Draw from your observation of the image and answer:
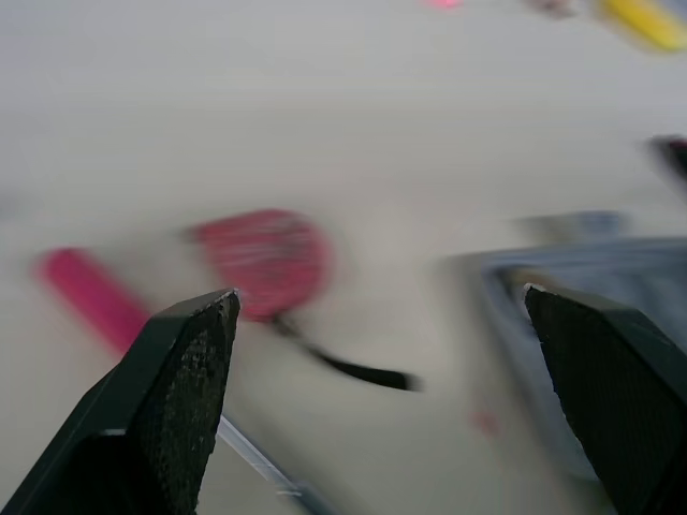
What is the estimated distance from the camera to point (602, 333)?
7.3cm

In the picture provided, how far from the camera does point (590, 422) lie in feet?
0.251

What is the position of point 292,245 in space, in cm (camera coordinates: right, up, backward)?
(-2.8, 0.6, -21.1)

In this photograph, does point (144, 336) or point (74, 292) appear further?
point (74, 292)

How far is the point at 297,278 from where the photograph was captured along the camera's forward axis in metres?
0.202

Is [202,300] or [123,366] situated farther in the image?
[202,300]

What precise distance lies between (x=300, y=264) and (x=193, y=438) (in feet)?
0.446

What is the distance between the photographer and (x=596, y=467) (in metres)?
0.074

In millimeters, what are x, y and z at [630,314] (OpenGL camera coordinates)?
(49, -10, -73)

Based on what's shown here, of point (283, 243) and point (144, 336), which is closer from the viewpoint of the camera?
point (144, 336)

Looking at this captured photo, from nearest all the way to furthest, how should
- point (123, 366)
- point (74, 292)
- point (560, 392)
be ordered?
point (123, 366)
point (560, 392)
point (74, 292)

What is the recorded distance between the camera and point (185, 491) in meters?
0.068

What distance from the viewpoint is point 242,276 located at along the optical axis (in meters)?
0.198

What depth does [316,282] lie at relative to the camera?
21.1 centimetres

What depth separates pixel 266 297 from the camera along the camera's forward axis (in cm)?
19.3

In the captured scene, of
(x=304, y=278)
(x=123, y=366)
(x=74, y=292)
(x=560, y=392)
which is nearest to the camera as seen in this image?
(x=123, y=366)

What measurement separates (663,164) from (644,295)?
7.89 inches

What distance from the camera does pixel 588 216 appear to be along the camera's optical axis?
0.948 feet

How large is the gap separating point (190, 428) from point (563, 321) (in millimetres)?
74

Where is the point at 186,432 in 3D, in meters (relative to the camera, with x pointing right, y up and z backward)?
(-0.027, -0.029, -0.069)

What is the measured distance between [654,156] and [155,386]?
0.468 metres

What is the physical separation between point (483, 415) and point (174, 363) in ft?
0.534

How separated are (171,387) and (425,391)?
150 mm
